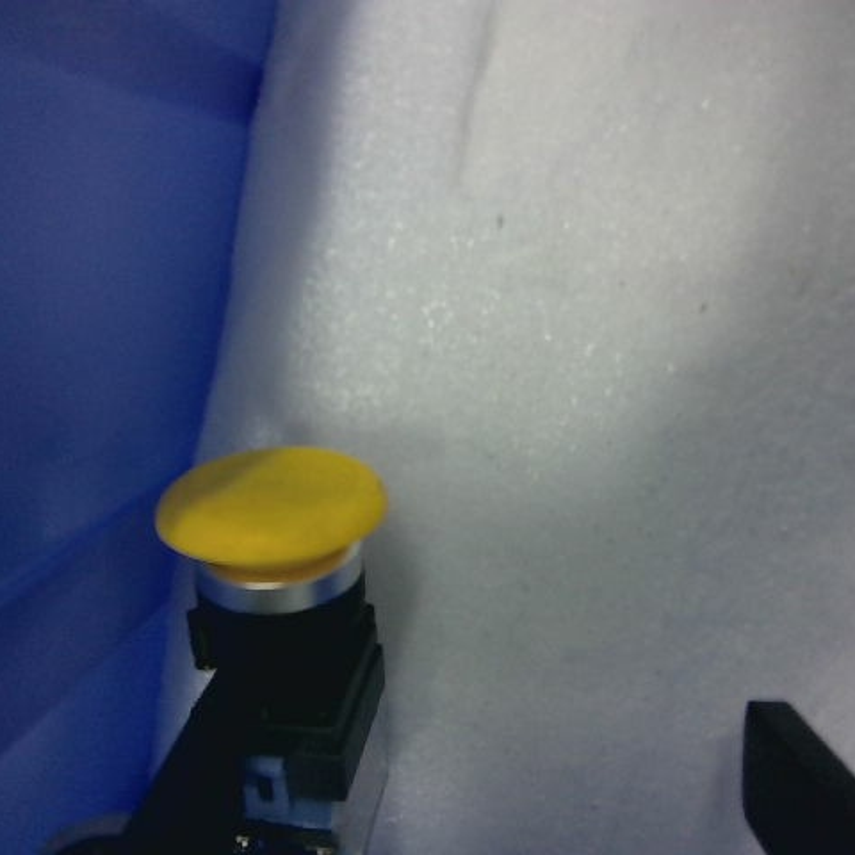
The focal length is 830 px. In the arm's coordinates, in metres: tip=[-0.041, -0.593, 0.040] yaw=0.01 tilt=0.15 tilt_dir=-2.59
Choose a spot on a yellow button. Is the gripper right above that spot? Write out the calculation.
Yellow button: pixel (271, 508)
Where the gripper would land: (489, 691)
Offset right in the image: about -0.035 m
Offset up in the image: about 0.049 m
Image right, in the arm's axes = (cos(yaw), sin(yaw)) = (cos(0.01), sin(0.01)) = (1.000, 0.010)
Image up, in the arm's axes = (-sin(yaw), cos(yaw)) = (-0.010, 1.000)
Move = offset right * image right + offset up * image up = -0.035 * (1.000, 0.010) + 0.049 * (-0.010, 1.000) = (-0.035, 0.049) m
Goal = tip + move = (-0.041, -0.593) + (-0.035, 0.049) = (-0.076, -0.544) m
Distance to move = sqrt((-0.035)^2 + 0.049^2) = 0.060 m
Lined up (within 0.02 m)? 0.060 >= 0.02, so no
